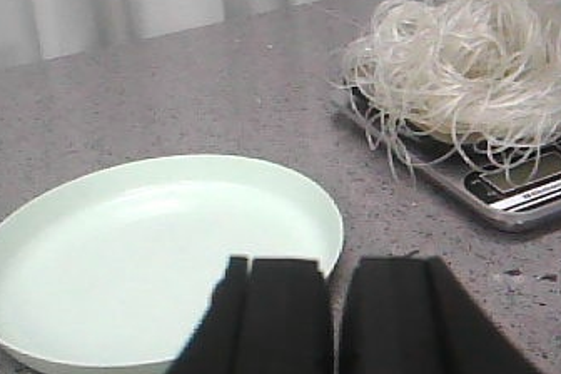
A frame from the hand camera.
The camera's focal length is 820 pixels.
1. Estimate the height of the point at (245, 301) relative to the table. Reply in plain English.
It's 7.4 in up.
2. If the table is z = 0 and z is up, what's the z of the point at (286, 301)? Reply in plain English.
Its height is 7.3 in.
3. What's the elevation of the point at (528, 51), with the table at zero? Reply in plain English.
It's 3.1 in up.
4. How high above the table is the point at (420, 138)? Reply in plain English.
It's 1.1 in up.
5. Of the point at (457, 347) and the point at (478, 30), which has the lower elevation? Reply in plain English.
The point at (478, 30) is lower.
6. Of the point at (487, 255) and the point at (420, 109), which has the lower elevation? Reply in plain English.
It's the point at (487, 255).
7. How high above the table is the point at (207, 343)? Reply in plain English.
Its height is 7.5 in.
